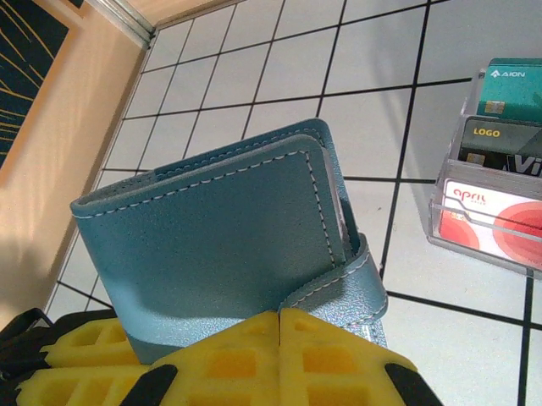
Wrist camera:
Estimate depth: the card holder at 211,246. About 8.4 cm
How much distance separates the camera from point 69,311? About 49.7 cm
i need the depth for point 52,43 About 58.8 cm
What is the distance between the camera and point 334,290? About 9.2 cm
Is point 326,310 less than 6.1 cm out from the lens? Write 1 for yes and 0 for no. 0
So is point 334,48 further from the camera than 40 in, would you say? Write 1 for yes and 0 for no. 0
